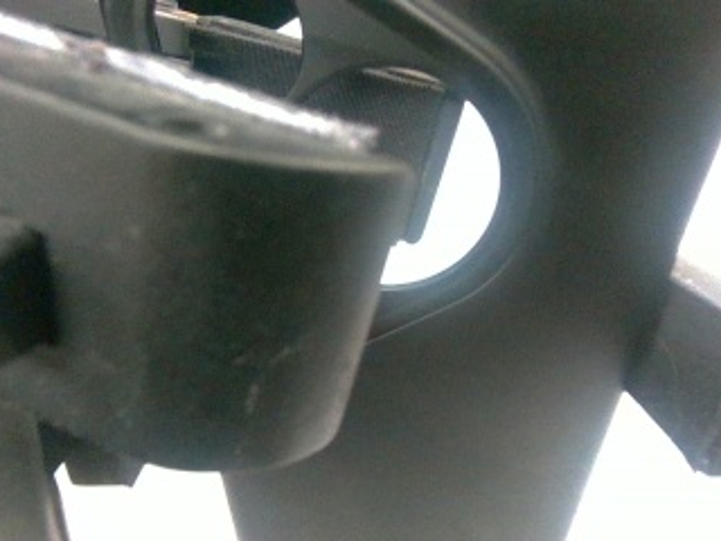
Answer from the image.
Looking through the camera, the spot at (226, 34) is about 2.9 in away.
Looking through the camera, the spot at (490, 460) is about 3.6 in away.
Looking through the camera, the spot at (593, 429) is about 3.5 in away.
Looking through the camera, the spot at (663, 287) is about 3.0 in away.
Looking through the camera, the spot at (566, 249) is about 2.9 in away.
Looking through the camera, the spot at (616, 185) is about 2.7 in away.
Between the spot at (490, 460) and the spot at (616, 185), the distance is 2.1 in.
